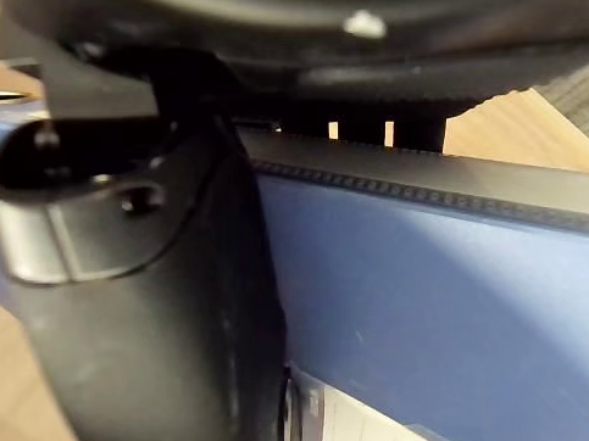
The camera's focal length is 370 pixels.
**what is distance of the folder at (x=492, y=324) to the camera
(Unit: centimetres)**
6.6 cm.

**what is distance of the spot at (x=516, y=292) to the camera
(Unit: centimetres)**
6.2 cm.

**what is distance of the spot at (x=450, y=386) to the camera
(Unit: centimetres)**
7.8 cm.

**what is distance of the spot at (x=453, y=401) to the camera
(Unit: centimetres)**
8.0 cm.

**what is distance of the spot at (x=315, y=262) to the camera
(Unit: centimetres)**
7.6 cm.

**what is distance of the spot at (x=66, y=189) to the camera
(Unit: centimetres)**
4.6 cm.

